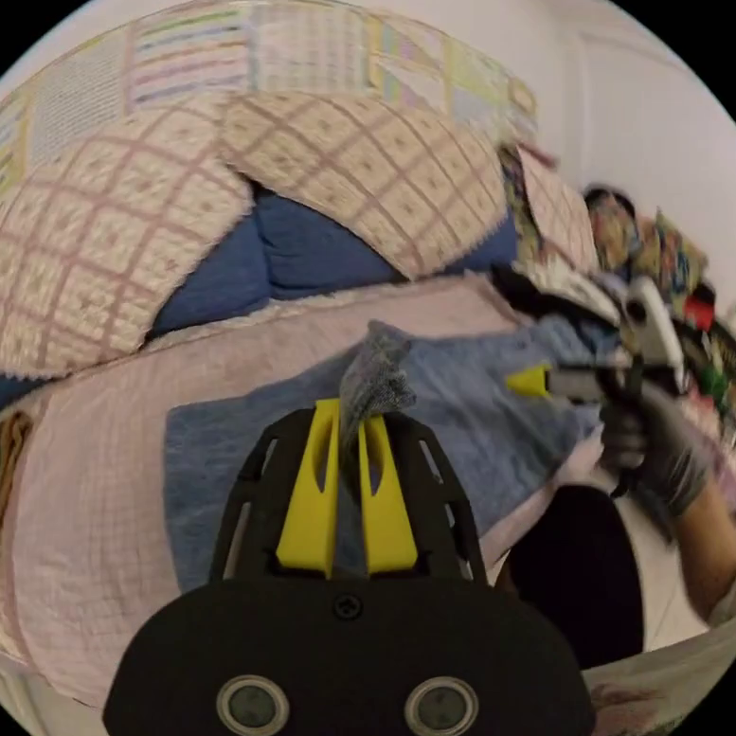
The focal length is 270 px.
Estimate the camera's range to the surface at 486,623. Around 3.6 cm
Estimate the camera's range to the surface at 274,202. Around 63.3 cm
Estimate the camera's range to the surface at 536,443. Around 38.1 cm
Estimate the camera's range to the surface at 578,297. Around 61.1 cm
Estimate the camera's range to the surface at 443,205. Around 80.9 cm
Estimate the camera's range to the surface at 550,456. Around 36.6 cm
